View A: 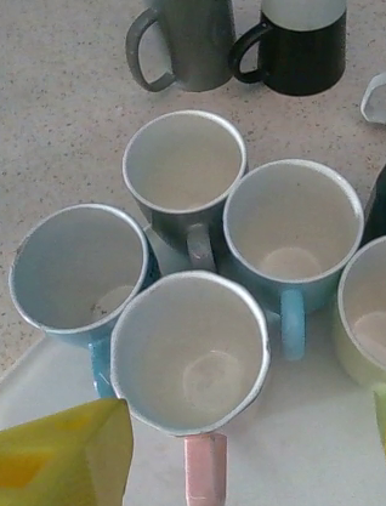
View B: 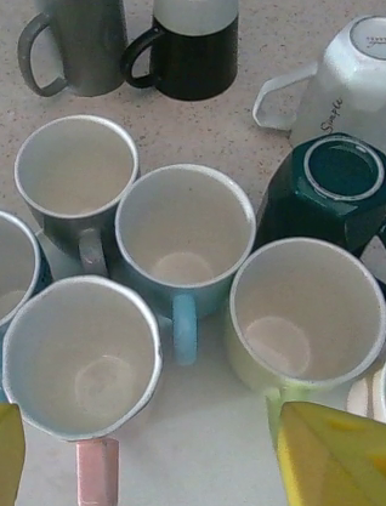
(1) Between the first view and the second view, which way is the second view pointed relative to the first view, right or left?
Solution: right
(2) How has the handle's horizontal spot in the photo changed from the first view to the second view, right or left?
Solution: left
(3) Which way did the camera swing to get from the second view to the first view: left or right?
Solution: left
